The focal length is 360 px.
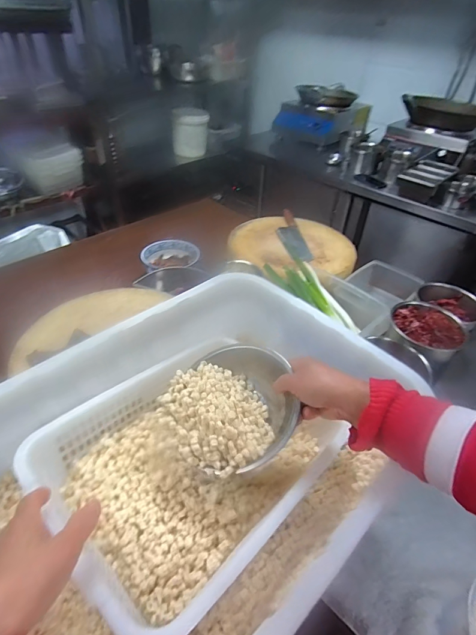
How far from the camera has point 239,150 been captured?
228.8cm

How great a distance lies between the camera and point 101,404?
1.580 ft

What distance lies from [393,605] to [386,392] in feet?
1.210

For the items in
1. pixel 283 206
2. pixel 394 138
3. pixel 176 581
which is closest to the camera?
pixel 176 581

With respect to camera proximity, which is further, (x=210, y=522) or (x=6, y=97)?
(x=6, y=97)

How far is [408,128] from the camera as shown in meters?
1.982

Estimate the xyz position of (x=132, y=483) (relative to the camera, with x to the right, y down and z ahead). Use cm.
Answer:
(-13.2, 20.8, 45.0)

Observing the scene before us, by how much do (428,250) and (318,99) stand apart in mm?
1214

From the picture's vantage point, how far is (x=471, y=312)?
1.055 meters

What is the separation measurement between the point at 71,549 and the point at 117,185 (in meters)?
2.405

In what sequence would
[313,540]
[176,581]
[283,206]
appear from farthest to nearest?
[283,206] > [313,540] > [176,581]

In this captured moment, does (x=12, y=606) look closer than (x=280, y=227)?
Yes

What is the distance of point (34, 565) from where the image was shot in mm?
253

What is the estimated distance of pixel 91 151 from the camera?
7.030 feet

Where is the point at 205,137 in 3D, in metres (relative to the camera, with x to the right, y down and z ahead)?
(-0.244, -1.343, 2.669)

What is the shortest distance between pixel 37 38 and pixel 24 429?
262.5 cm

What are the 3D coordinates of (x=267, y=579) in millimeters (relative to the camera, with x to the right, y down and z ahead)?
(31, 281, 384)

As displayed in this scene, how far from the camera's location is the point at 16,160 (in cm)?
196.8

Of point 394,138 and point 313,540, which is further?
point 394,138

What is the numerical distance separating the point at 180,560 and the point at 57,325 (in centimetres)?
61.5

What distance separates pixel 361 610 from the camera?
487 millimetres

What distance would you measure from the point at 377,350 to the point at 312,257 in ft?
2.340

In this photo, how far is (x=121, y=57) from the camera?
2.329 m
